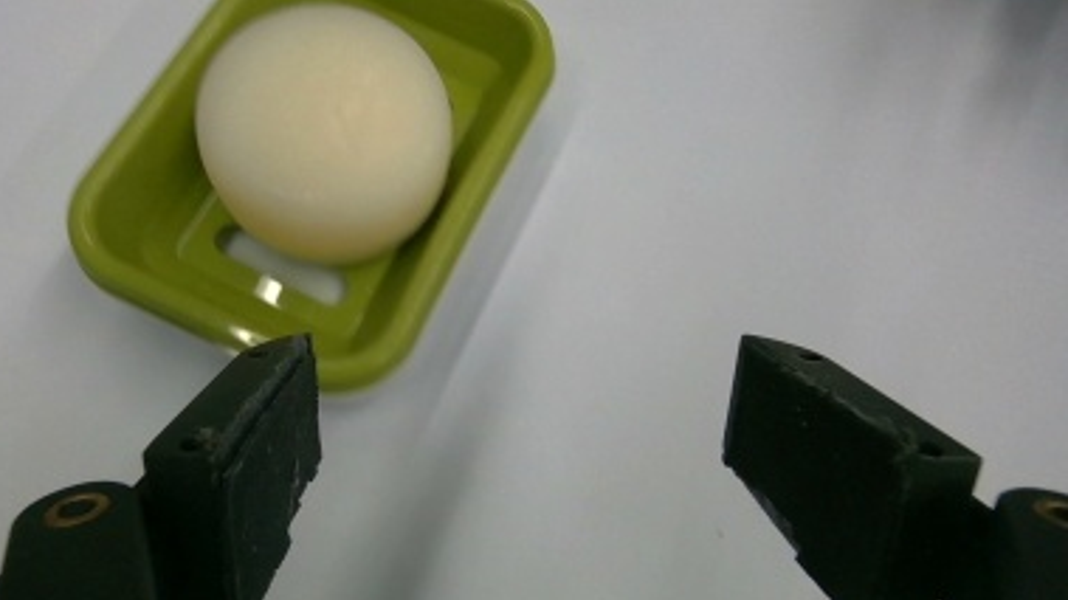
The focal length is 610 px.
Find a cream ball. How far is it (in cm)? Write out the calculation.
Pixel: (325, 130)
Edges: (198, 133), (452, 133)
Apparent span = 452 - 198 = 254 px
Actual span: about 6.6 cm
Distance from the camera = focal length * actual span / apparent span = 610 * 6.6 / 254 = 15.9 cm
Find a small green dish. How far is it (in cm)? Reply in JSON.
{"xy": [139, 257], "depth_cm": 16.6}
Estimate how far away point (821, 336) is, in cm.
20.5
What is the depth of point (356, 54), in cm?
15.9
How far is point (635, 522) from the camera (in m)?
0.183
